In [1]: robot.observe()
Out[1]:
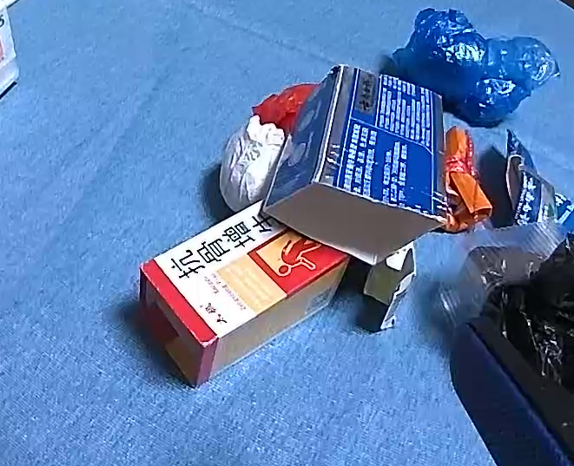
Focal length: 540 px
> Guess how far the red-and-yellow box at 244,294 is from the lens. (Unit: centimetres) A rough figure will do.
21 cm
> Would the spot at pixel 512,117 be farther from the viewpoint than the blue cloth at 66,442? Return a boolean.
true
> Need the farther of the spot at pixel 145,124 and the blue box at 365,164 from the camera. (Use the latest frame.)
the spot at pixel 145,124
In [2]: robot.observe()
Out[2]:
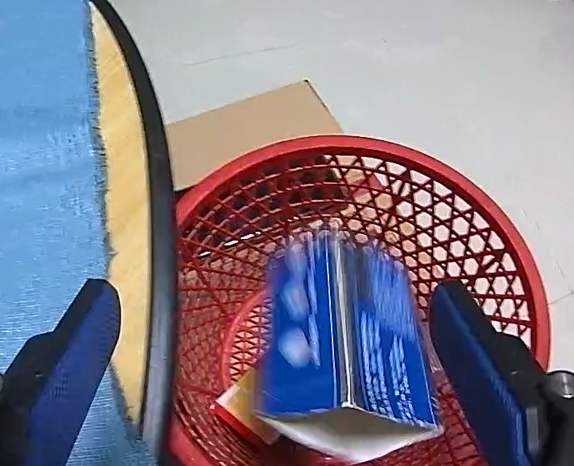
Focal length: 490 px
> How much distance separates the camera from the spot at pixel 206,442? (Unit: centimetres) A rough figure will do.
23 cm
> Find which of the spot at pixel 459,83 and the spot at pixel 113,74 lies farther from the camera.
the spot at pixel 459,83
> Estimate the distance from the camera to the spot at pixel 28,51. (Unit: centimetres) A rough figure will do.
29 cm
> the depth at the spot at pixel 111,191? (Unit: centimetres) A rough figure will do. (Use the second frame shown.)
24 cm
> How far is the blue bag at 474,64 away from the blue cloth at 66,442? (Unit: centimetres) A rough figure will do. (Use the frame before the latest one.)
35 cm
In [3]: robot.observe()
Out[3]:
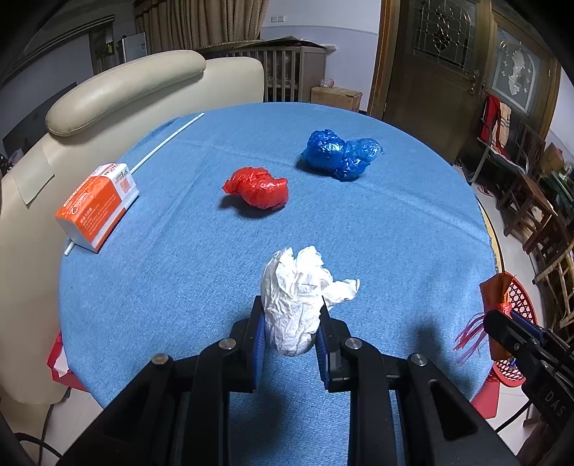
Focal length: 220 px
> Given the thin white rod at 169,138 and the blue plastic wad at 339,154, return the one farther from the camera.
the thin white rod
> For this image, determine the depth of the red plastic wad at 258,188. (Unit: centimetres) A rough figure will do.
25 cm
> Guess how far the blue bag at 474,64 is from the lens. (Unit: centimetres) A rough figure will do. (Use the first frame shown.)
37 cm
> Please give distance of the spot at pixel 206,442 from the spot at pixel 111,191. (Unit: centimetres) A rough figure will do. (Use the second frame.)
14 cm
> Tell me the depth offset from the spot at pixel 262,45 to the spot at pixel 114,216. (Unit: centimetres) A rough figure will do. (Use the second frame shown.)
-94 cm
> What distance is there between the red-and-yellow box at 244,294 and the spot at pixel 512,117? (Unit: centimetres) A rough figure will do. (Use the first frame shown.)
31 cm
